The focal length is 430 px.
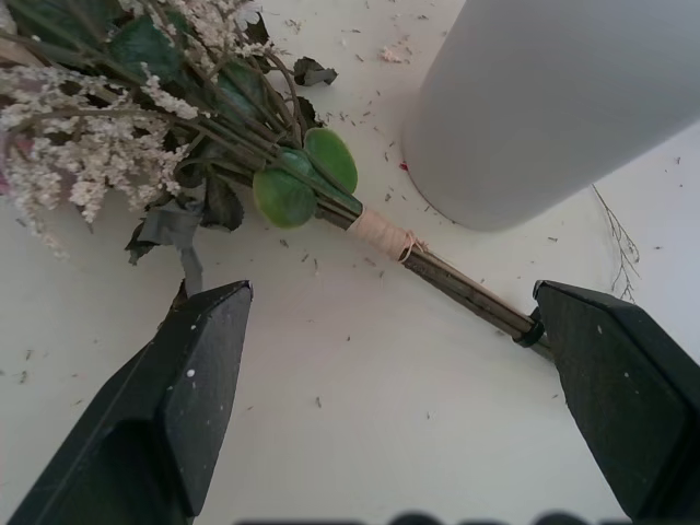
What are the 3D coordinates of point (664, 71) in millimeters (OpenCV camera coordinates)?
(74, -45, 100)

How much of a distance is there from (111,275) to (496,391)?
158 millimetres

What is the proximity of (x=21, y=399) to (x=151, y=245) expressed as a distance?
0.230 feet

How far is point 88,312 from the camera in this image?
0.510 feet

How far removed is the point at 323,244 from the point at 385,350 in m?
0.050

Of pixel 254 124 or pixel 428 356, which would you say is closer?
pixel 254 124

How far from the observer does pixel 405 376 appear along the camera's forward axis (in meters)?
0.172

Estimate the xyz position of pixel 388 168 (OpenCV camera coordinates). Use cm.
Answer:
(1.7, -4.3, 19.3)

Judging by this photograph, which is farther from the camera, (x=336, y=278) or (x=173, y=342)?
(x=336, y=278)

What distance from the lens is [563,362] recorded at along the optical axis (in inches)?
3.55

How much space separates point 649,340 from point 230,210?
11.3 centimetres

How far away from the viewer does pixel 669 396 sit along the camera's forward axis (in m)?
0.060

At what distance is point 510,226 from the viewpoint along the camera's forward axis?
19.4 cm

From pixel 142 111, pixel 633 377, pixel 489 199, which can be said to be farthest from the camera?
pixel 489 199

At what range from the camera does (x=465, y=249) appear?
190mm

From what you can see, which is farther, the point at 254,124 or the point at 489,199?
the point at 489,199

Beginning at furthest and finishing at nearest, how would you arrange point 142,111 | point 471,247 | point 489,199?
point 471,247 → point 489,199 → point 142,111

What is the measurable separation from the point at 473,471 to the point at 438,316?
2.44 inches

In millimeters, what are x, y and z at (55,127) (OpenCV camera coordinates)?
(-85, -40, 123)

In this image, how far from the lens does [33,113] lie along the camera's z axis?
120 mm

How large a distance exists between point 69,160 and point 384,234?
10.3cm

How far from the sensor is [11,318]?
0.496 feet

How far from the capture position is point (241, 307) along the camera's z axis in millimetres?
95
